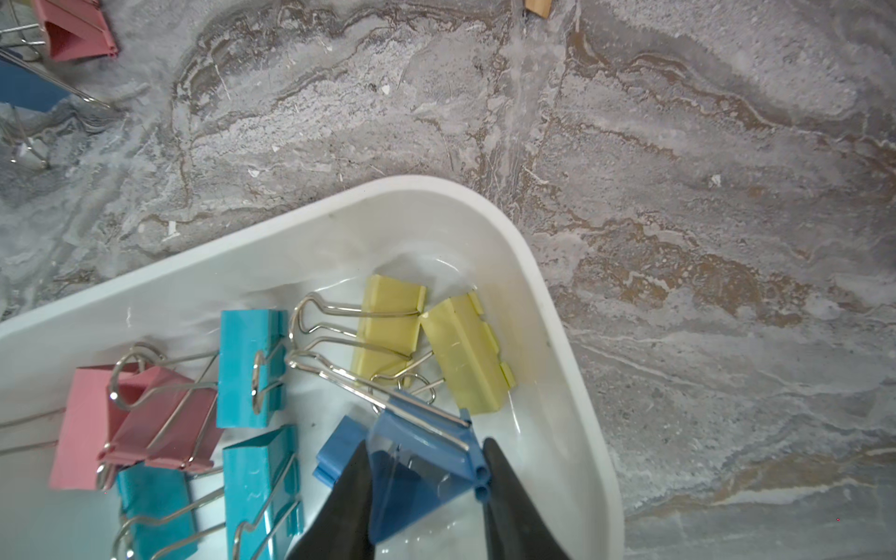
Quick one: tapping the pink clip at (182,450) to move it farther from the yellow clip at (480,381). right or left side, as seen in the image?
Right.

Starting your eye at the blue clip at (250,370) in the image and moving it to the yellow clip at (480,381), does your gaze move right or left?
Right.

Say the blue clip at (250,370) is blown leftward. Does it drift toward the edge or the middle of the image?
The edge.

